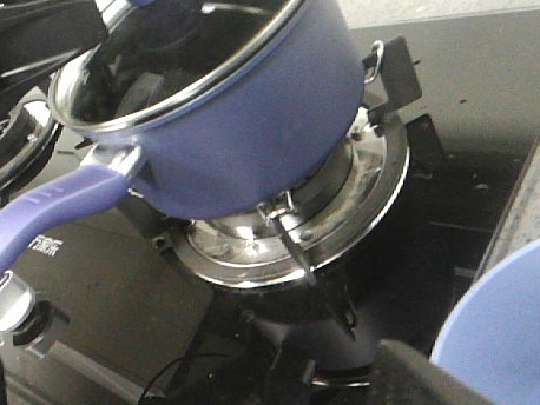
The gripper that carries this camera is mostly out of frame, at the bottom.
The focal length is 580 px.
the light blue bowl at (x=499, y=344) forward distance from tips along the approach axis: 89 mm.
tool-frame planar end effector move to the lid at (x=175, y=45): Left 6 mm, up 57 mm.
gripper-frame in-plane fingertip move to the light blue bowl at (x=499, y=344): Right 116 mm, down 45 mm.
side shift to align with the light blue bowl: Right 116 mm.
